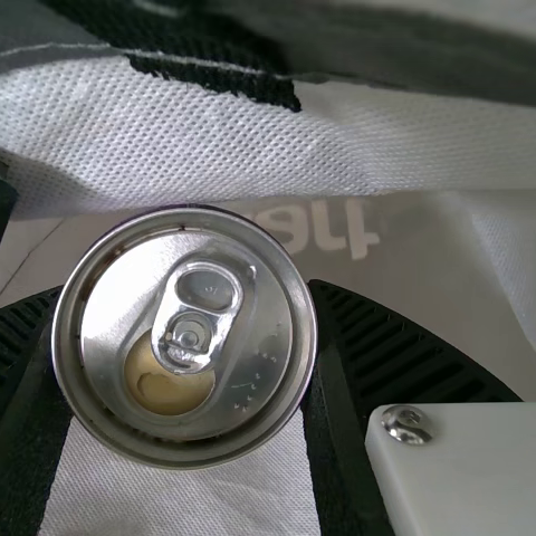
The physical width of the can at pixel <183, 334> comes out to fifty-four millimetres.
